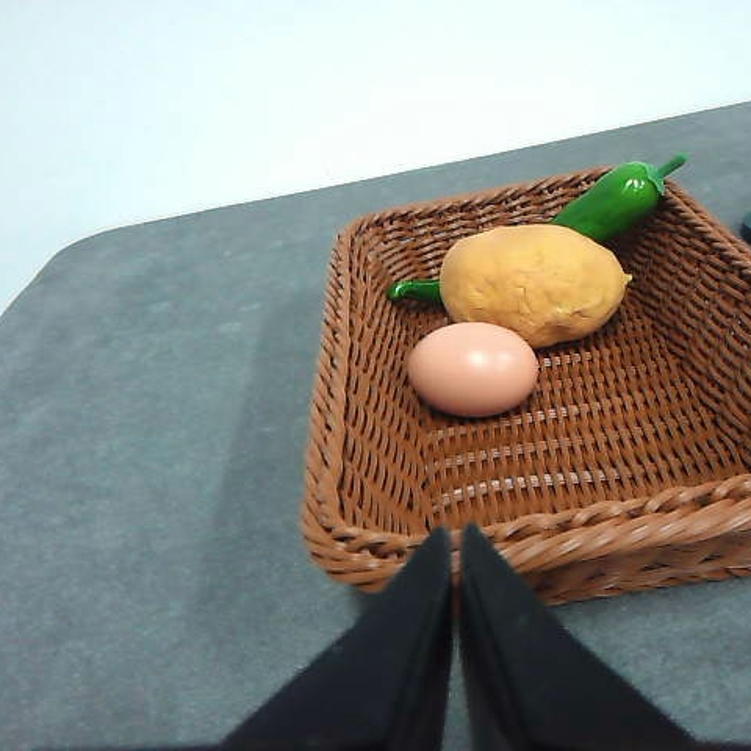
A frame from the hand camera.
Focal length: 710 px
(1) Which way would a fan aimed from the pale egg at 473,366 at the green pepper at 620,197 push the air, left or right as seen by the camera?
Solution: Right.
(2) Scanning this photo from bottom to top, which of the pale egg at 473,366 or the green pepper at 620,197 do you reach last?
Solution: The green pepper.
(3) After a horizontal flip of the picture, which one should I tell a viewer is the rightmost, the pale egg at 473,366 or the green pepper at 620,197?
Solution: The pale egg.
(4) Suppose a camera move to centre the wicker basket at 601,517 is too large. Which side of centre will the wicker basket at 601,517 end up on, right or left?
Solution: Left.
